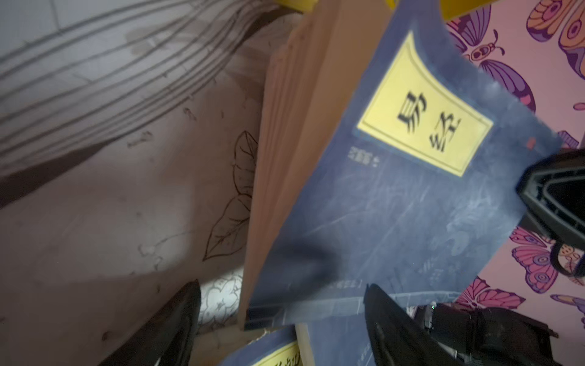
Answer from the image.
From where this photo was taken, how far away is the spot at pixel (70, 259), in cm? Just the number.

6.9

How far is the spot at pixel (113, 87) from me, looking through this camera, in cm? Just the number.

7.6

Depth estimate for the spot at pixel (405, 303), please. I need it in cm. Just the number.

14.5

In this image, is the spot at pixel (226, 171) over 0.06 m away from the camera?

yes

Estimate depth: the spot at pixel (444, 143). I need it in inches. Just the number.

3.8

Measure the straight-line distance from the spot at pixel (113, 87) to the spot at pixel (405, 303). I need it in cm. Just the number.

20.1

